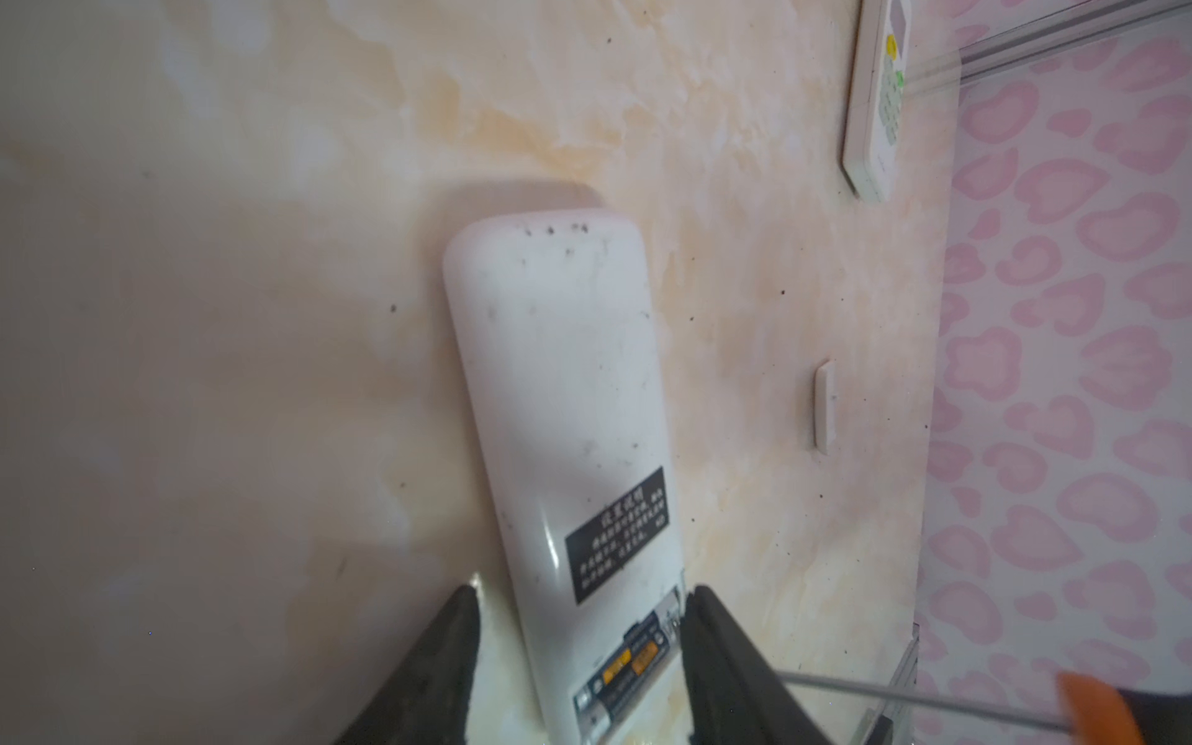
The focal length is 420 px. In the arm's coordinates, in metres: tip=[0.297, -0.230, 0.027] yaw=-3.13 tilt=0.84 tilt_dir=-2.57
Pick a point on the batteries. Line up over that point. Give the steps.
Batteries: pixel (623, 663)
Spot straight below the gripper: (572, 611)
Error right in the image ~ 0.018 m
Error up in the image ~ -0.021 m
Image right, in the arm's axes = (cos(yaw), sin(yaw)) = (cos(-3.13), sin(-3.13)) = (-1.000, -0.012)
Image up, in the arm's axes = (-sin(yaw), cos(yaw)) = (0.012, -1.000)
Move = error right * image right + error up * image up = 0.018 * (-1.000, -0.012) + (-0.021) * (0.012, -1.000) = (-0.018, 0.021) m
Target = tip + move = (0.297, -0.230) + (-0.018, 0.021) = (0.279, -0.209) m
Length of the move = sqrt((-0.018)**2 + 0.021**2) = 0.028 m
Lined up before moving (within 0.02 m)? 0.028 >= 0.02, so no
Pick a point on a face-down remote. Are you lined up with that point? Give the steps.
Face-down remote: pixel (560, 400)
Spot straight below the gripper: (572, 611)
Error right in the image ~ -0.003 m
Error up in the image ~ 0.045 m
Image right, in the arm's axes = (cos(yaw), sin(yaw)) = (cos(-3.13), sin(-3.13)) = (-1.000, -0.012)
Image up, in the arm's axes = (-sin(yaw), cos(yaw)) = (0.012, -1.000)
Move = error right * image right + error up * image up = -0.003 * (-1.000, -0.012) + 0.045 * (0.012, -1.000) = (0.004, -0.045) m
Target = tip + move = (0.297, -0.230) + (0.004, -0.045) = (0.301, -0.275) m
Length of the move = sqrt(0.004**2 + (-0.045)**2) = 0.045 m
Lined up (within 0.02 m)? 0.045 >= 0.02, so no
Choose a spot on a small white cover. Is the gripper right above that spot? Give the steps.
Small white cover: pixel (824, 406)
Spot straight below the gripper: (572, 611)
Error right in the image ~ 0.208 m
Error up in the image ~ 0.023 m
Image right, in the arm's axes = (cos(yaw), sin(yaw)) = (cos(-3.13), sin(-3.13)) = (-1.000, -0.012)
Image up, in the arm's axes = (-sin(yaw), cos(yaw)) = (0.012, -1.000)
Move = error right * image right + error up * image up = 0.208 * (-1.000, -0.012) + 0.023 * (0.012, -1.000) = (-0.208, -0.025) m
Target = tip + move = (0.297, -0.230) + (-0.208, -0.025) = (0.089, -0.255) m
Length of the move = sqrt((-0.208)**2 + (-0.025)**2) = 0.209 m
Lined up (within 0.02 m)? 0.209 >= 0.02, so no
